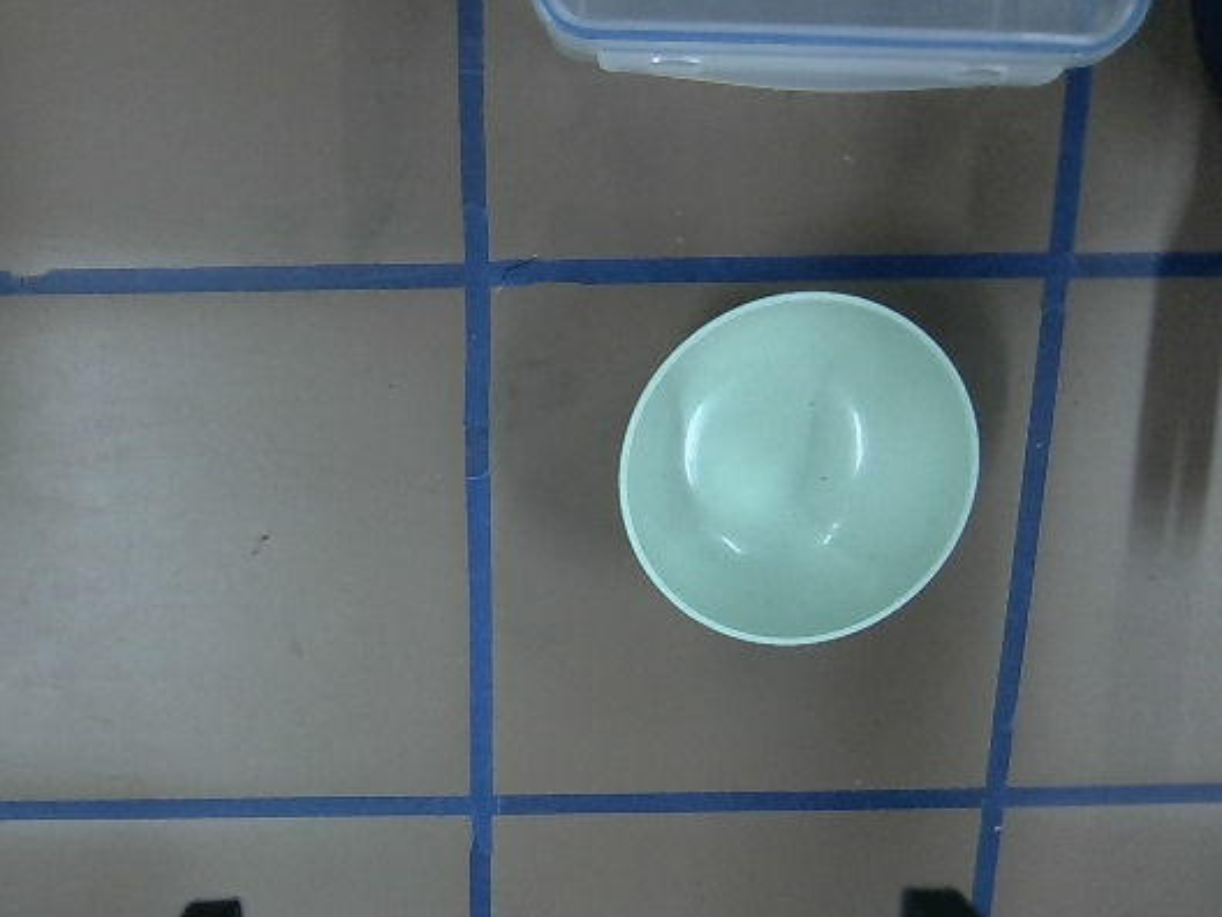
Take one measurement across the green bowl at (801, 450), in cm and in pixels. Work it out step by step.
Physical size ~ 13.5 cm
Edge pixels: (670, 598), (930, 338)
Size in pixels = sqrt((930 - 670)**2 + (598 - 338)**2) = 368 px
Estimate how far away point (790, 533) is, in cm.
46.0
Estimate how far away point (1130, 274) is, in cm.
44.1
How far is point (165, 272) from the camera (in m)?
0.441
